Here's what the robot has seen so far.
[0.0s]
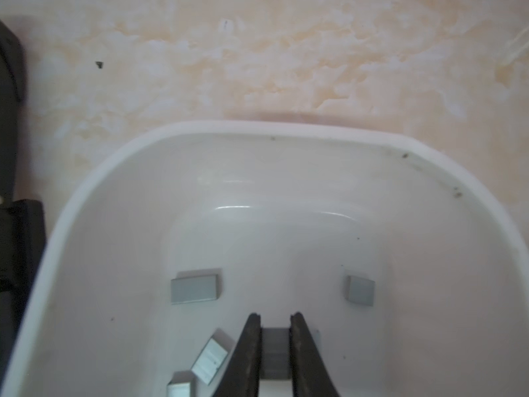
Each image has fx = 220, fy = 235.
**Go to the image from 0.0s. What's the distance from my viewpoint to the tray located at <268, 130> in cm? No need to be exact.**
9 cm

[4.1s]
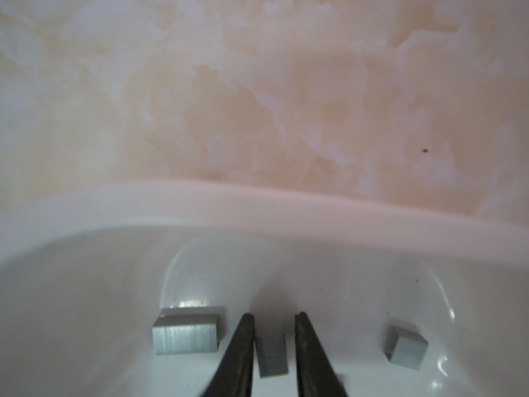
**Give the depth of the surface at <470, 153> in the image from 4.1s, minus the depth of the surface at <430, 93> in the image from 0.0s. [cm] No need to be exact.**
-7 cm

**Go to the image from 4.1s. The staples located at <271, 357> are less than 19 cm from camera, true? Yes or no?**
yes

